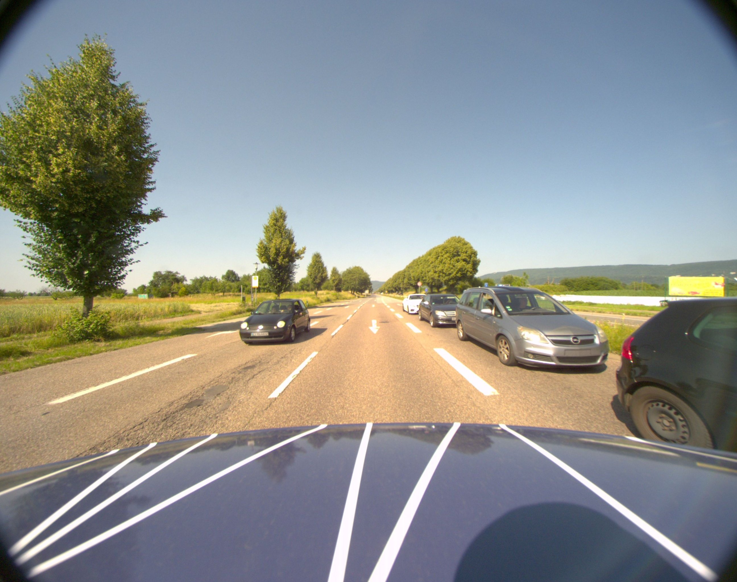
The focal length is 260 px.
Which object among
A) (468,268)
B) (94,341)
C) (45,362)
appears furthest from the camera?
(468,268)

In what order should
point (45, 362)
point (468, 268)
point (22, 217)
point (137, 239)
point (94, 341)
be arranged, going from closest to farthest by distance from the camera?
1. point (45, 362)
2. point (22, 217)
3. point (94, 341)
4. point (137, 239)
5. point (468, 268)

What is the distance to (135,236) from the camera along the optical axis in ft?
34.2

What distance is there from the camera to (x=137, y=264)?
35.5 feet

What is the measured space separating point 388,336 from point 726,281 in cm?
2856

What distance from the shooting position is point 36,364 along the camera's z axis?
703cm

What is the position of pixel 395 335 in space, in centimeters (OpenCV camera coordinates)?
(97, 159, 985)

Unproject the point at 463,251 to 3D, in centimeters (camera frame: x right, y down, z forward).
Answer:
(2406, -1093, 6652)

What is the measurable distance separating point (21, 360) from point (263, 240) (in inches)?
860

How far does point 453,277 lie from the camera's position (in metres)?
66.3

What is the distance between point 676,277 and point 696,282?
118cm

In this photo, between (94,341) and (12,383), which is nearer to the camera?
(12,383)

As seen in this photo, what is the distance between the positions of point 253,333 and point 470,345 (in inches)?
258

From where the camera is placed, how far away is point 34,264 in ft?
28.2

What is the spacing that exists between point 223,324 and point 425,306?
12637mm

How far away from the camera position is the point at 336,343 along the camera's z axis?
8716mm

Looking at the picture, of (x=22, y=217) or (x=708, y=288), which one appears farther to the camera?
(x=708, y=288)

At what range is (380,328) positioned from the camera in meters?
12.1

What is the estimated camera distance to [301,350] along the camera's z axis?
783 centimetres

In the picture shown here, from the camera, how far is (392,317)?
55.0 feet

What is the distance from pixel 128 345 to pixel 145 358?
3.25 meters

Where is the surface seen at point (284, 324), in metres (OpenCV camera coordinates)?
(-2.70, 0.98, 8.20)

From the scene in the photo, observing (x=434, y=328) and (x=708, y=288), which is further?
(x=708, y=288)
